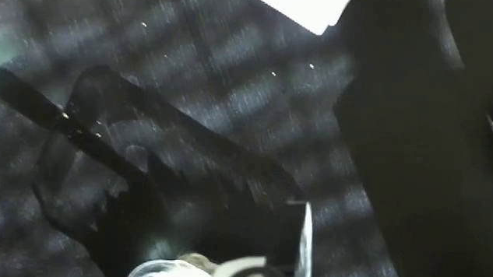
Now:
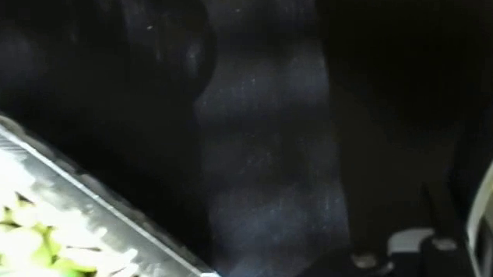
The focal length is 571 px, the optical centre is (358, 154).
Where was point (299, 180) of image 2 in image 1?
[365, 261]
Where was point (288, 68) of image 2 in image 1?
[345, 200]
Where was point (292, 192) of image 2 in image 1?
[362, 268]
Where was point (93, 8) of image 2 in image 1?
[233, 188]
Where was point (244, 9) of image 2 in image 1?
[314, 173]
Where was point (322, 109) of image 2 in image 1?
[369, 219]
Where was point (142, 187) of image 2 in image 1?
out of view
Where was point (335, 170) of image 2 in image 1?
[385, 252]
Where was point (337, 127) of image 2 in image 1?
[381, 227]
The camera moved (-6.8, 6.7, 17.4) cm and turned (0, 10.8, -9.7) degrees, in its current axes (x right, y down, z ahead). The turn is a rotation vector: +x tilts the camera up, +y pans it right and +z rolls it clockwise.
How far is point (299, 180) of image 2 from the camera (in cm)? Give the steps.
Match in image 1: (365, 261)
Lens distortion: small
With the camera's turn undone = (365, 261) rotated by (0, -10.8, 9.7) degrees = (238, 253)
Parallax in y = 253 - 180 = 73 px
Pixels from centre = 253 - 154 = 99 px
Depth = (focal length · move down - pixels from centre · move ahead) / parallax = (571 · 6.7 - 99 · 17.4) / 73 = (3825.7 - 1722.6) / 73 = 2103.1 / 73 = 28.8 cm
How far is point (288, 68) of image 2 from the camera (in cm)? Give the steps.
Match in image 1: (345, 200)
Lens distortion: small
With the camera's turn undone = (345, 200) rotated by (0, -10.8, 9.7) degrees = (228, 189)
Parallax in y = 189 - 68 = 121 px
Pixels from centre = 189 - 154 = 35 px
Depth = (focal length · move down - pixels from centre · move ahead) / parallax = (571 · 6.7 - 35 · 17.4) / 121 = (3825.7 - 609) / 121 = 3216.7 / 121 = 26.6 cm
